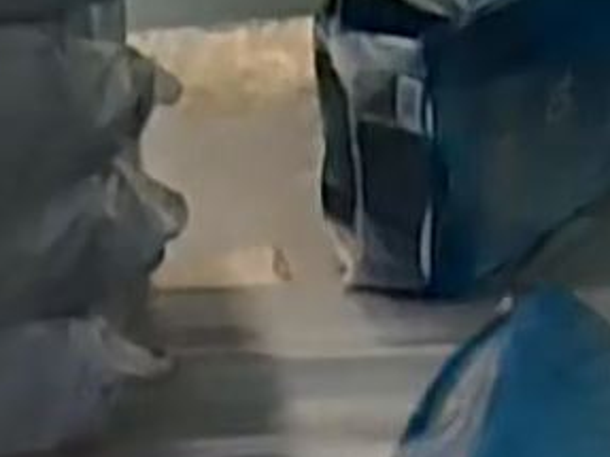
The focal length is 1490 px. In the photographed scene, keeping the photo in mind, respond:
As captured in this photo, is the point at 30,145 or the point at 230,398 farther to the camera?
the point at 230,398

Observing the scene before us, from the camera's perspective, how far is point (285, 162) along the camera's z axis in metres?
1.215

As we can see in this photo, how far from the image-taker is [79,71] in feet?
2.550

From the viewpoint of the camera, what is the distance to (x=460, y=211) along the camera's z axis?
1.007 metres

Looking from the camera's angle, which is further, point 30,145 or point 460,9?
point 460,9

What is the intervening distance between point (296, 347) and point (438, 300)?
10.8 centimetres

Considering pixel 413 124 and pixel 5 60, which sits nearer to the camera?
pixel 5 60

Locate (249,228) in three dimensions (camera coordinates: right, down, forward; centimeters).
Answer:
(-4.1, 0.0, 113.9)

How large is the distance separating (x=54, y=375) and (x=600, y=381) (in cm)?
39.4

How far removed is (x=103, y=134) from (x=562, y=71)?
374 mm

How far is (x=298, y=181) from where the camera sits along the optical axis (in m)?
1.184

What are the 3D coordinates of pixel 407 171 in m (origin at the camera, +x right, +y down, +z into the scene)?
(0.067, -0.038, 0.983)

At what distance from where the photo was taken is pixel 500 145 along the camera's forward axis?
1018 millimetres

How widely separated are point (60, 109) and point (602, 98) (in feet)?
1.516

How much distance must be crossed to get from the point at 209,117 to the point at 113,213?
1.441 ft

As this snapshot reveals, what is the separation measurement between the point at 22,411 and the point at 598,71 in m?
0.464

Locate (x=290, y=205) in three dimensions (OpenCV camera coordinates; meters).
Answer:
(-0.011, -0.018, 1.160)

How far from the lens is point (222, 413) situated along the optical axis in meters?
0.936

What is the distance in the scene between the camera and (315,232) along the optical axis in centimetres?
112.5

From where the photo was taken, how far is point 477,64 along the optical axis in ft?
3.150

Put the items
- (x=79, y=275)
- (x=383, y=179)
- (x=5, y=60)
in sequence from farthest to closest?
(x=383, y=179), (x=79, y=275), (x=5, y=60)

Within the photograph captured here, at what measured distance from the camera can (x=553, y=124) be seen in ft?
3.483

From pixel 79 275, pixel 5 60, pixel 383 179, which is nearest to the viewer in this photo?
pixel 5 60
